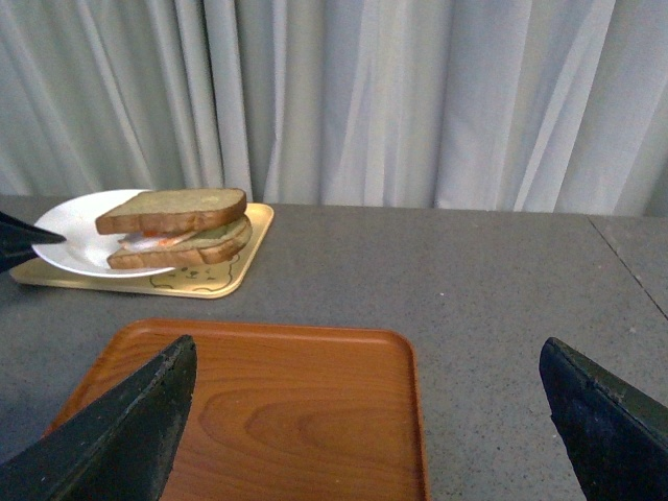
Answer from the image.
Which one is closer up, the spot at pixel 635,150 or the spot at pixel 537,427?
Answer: The spot at pixel 537,427.
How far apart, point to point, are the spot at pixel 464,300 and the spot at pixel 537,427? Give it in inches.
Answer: 7 in.
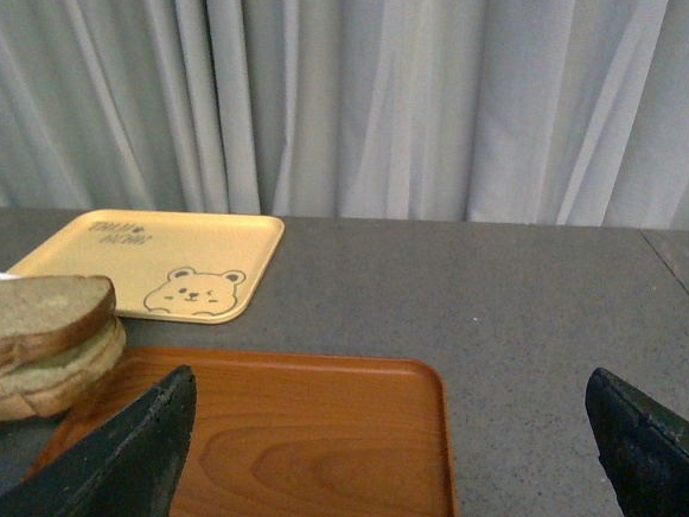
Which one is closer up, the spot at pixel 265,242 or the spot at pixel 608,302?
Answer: The spot at pixel 608,302.
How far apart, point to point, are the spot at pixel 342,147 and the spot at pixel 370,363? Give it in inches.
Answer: 13 in.
